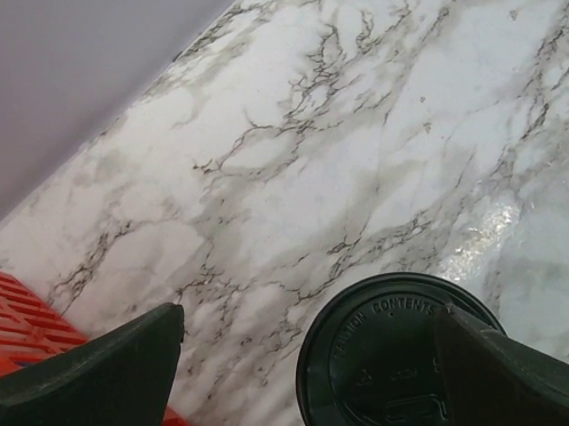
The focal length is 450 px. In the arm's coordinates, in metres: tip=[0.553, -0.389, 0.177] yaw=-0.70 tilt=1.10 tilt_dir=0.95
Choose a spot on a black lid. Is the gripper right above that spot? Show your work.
Black lid: at (367, 377)
Spot straight below the gripper: (323, 322)
Gap right in the image ≈ 0.018 m
Gap up in the image ≈ -0.021 m
Image right, in the arm's axes = (cos(yaw), sin(yaw)) = (cos(-0.70), sin(-0.70)) = (0.765, -0.644)
Image up, in the arm's axes = (-sin(yaw), cos(yaw)) = (0.644, 0.765)
Move = gap right × image right + gap up × image up = 0.018 × (0.765, -0.644) + (-0.021) × (0.644, 0.765) = (0.000, -0.028) m
Target = tip + move = (0.553, -0.389) + (0.000, -0.028) = (0.553, -0.417) m
Length of the move = √(0.000² + (-0.028)²) = 0.028 m
Lined up (within 0.02 m)? 0.028 ≥ 0.02, so no
